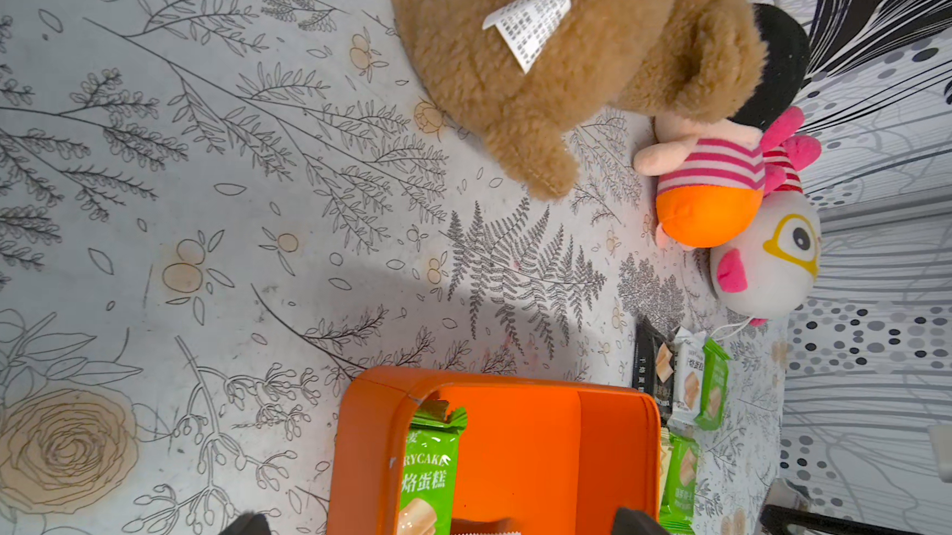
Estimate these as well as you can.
Would panning the wrist camera slightly right bring the brown teddy bear nearer the image centre? Yes.
In the camera's view, which way, right or left, should the brown teddy bear be pushed to move it away from the gripper? Right.
If the white packet located at (690, 341) and the brown teddy bear swapped places, would the white packet located at (690, 341) look smaller to the camera afterward? No.
If the gripper was sweeping leftward in the camera view to line up with the white packet located at (690, 341) and stopped now, which describes its error, stopped short or overshot? Overshot.
If someone wrongly assumed the white packet located at (690, 341) and the brown teddy bear were equally far from the camera, would they overestimate or underestimate how big the brown teddy bear is compared with the white packet located at (690, 341)? Overestimate.
In which direction, right or left, would the white packet located at (690, 341) travel across the frame if it were brought toward the middle? Left.
